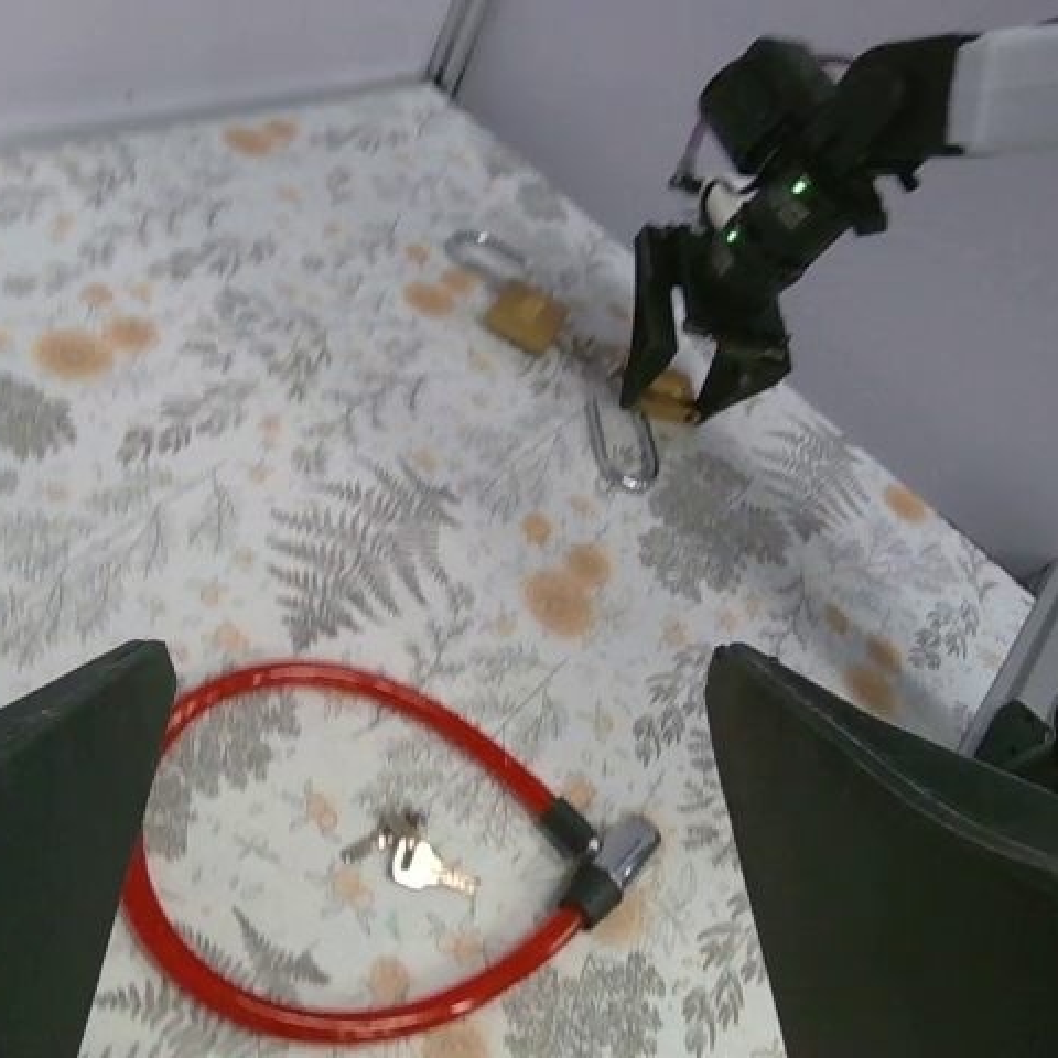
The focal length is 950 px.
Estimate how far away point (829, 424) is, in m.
0.792
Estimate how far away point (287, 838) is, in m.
0.415
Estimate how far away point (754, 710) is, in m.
0.128
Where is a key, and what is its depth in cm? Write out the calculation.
Pixel: (417, 869)
Edge pixels: (395, 857), (476, 884)
Apparent span = √((476 - 395)² + (884 - 857)²) = 85 px
Physical span ≈ 4.1 cm
Distance from the camera = focal length × physical span / apparent span = 950 × 4.1 / 85 = 45.8 cm
